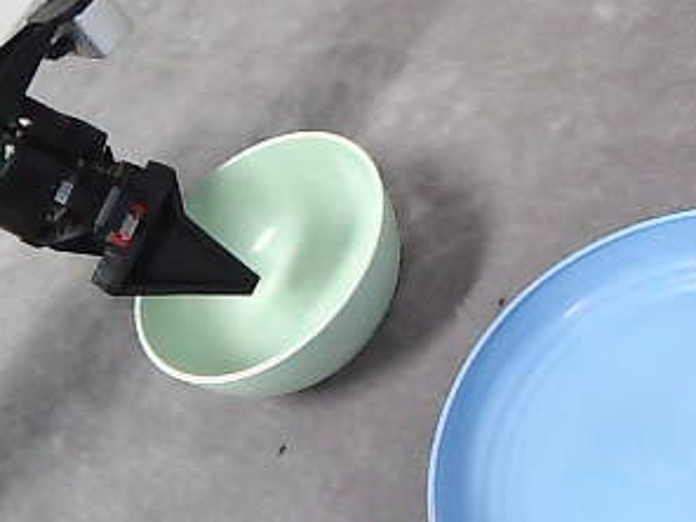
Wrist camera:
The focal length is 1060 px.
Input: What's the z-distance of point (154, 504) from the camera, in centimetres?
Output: 50.3 centimetres
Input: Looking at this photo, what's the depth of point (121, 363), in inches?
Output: 22.6 inches
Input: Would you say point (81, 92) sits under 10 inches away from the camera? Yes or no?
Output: no
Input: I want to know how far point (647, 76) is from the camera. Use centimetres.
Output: 49.0 centimetres
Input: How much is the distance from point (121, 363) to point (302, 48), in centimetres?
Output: 21.8 centimetres
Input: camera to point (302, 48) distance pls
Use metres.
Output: 0.647 metres
